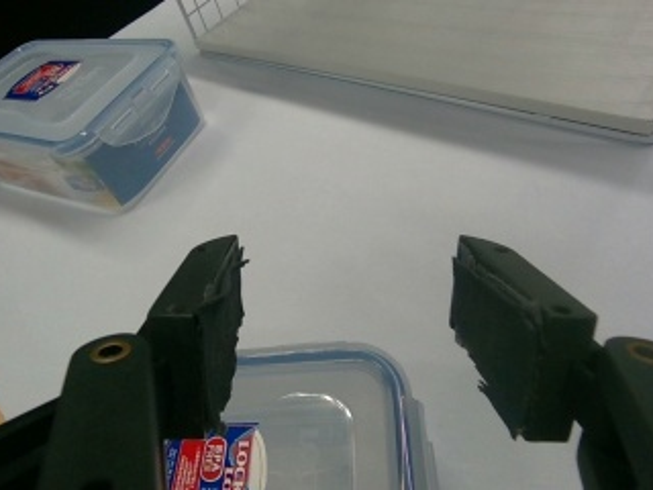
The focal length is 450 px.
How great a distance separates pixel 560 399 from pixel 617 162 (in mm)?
224

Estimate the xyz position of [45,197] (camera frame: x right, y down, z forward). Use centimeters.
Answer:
(-22.7, -3.9, 34.9)

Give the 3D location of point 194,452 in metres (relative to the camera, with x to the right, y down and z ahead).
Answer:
(-0.043, 0.067, 0.141)

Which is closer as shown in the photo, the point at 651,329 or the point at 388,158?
the point at 651,329

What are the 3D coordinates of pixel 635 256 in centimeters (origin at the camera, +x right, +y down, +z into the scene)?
(14.5, 0.5, 21.2)

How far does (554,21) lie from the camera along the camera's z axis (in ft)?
1.050

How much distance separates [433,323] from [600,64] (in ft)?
0.670

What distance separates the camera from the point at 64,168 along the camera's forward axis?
0.279 meters

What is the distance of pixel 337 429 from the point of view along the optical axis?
0.142 metres

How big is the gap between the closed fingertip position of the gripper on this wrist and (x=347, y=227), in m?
0.150

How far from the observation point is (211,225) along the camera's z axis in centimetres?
28.8

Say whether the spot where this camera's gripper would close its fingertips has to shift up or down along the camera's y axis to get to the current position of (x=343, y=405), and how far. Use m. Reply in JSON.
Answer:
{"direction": "down", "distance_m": 0.046}

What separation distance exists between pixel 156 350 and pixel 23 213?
347 mm

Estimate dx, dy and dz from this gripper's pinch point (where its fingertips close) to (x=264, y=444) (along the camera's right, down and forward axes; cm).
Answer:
(-2.5, 5.8, 3.0)

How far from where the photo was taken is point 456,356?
0.201m

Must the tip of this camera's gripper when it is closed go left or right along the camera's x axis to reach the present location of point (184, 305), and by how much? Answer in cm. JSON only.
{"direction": "left", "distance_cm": 2.8}

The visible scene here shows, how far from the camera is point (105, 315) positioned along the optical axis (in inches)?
10.23

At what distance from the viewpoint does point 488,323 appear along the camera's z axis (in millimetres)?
86

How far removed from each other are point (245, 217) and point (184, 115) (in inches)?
4.37

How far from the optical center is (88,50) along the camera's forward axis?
1.103 feet

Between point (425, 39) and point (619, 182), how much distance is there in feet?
0.590

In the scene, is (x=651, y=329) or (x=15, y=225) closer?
(x=651, y=329)

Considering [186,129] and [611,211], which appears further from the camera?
[186,129]

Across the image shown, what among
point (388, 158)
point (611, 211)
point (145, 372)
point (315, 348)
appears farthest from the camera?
point (388, 158)

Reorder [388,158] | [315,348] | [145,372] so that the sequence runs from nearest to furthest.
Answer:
[145,372]
[315,348]
[388,158]

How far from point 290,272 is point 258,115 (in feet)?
0.537

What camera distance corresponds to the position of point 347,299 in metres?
0.231
